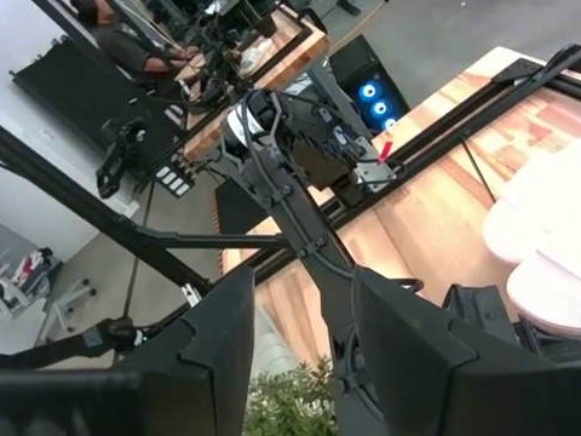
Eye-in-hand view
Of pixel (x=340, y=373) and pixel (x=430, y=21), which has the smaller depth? Pixel (x=340, y=373)
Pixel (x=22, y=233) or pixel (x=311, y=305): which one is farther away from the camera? Pixel (x=22, y=233)
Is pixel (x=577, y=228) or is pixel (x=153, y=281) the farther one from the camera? Pixel (x=153, y=281)
